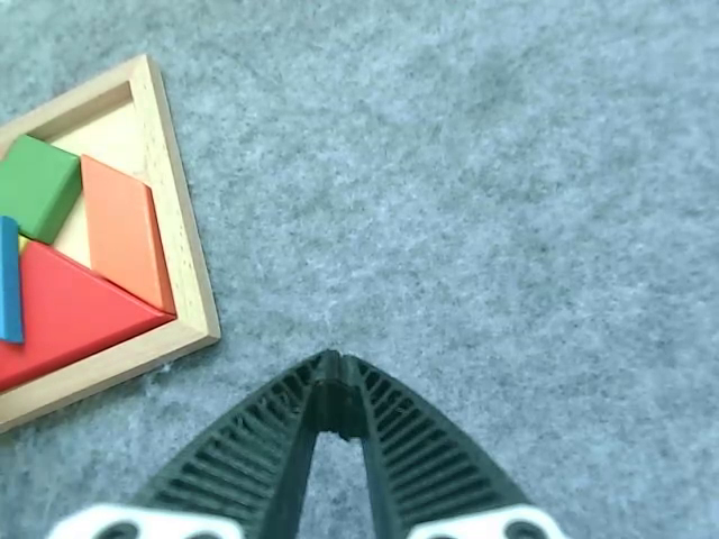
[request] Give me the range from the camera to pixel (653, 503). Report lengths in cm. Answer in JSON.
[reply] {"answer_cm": 12.5}
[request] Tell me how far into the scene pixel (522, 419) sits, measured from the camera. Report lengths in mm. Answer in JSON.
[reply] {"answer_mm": 137}
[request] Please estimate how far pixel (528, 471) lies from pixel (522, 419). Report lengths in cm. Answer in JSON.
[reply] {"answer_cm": 1.3}
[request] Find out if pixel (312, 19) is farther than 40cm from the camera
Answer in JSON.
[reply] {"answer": false}
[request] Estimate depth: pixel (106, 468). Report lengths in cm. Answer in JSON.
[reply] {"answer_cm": 16.5}
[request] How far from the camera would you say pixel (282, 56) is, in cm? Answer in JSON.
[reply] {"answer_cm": 19.2}
